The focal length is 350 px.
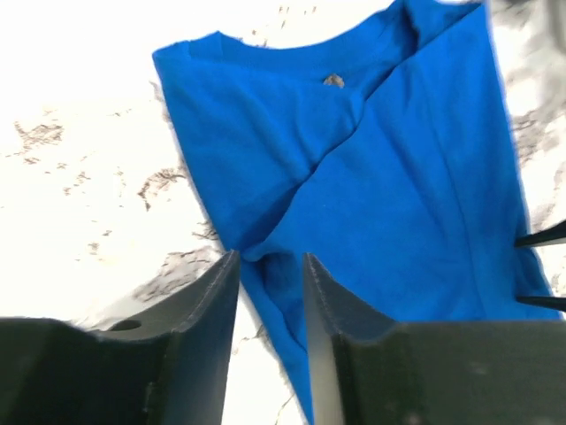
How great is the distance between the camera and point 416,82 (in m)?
0.226

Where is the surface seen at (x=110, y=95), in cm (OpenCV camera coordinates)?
(-8.6, -6.0, 16.8)

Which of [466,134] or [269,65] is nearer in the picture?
[269,65]

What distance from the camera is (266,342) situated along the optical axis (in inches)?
7.67

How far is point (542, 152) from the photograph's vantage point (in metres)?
0.299

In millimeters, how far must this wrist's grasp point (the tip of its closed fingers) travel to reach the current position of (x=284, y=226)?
43

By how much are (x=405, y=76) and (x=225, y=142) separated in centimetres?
13.0

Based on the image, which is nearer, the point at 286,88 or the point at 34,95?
the point at 34,95

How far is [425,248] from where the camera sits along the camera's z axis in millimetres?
230

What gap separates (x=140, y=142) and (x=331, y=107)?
4.23 inches

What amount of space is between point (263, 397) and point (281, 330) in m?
0.040

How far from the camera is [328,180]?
20.2 cm

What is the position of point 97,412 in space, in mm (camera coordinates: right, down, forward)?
(-22, 23, 41)

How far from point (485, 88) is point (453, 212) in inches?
3.59

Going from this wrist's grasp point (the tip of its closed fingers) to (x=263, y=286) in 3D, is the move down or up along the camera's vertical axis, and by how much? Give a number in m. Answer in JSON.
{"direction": "down", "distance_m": 0.019}

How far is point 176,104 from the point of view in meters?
0.174

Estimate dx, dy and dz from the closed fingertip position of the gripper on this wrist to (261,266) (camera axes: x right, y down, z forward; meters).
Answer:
(-0.007, 0.009, 0.040)

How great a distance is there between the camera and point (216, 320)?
3.50 inches

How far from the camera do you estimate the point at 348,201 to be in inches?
8.17

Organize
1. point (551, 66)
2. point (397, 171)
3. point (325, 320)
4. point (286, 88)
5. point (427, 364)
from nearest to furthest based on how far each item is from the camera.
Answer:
point (427, 364) < point (325, 320) < point (286, 88) < point (397, 171) < point (551, 66)

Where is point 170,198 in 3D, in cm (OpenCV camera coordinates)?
(-5.9, -0.9, 17.8)

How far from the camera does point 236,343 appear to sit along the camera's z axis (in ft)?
0.614

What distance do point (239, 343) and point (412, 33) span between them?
229 millimetres

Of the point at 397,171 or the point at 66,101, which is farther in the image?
the point at 397,171

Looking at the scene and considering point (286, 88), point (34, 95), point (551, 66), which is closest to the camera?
point (34, 95)

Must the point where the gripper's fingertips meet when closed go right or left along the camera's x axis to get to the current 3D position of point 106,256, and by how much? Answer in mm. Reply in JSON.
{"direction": "left", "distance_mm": 80}

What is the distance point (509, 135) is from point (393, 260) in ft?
0.420
